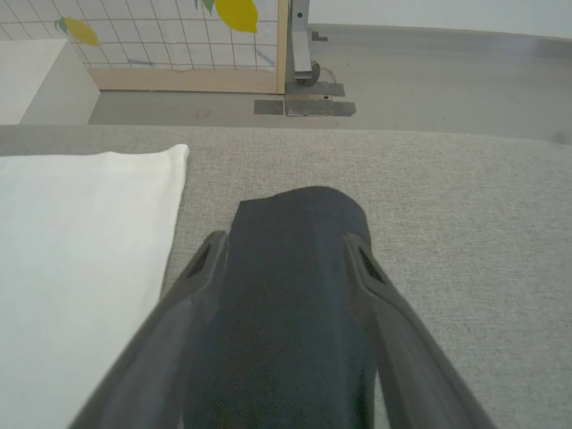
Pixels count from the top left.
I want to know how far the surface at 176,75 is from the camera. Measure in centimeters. 69.7 cm.
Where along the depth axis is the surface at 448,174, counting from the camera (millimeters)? 207 mm.
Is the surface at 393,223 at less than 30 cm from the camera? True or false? True.
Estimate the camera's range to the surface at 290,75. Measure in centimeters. 74.9 cm.
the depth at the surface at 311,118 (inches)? 28.3 in.
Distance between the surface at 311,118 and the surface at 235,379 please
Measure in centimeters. 67.4 cm.
